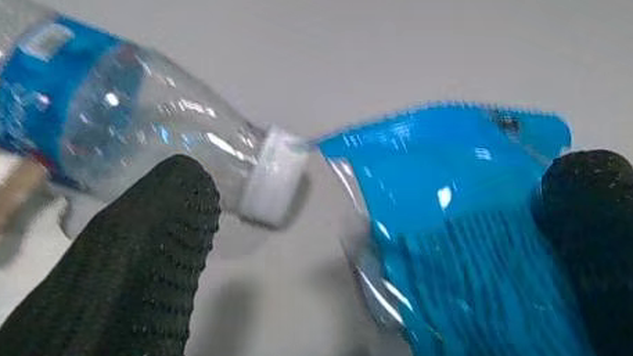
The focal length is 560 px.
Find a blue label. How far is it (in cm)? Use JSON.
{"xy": [51, 60], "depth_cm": 16.0}
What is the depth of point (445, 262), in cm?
8.8
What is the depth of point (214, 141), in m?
0.17
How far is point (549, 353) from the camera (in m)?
0.08
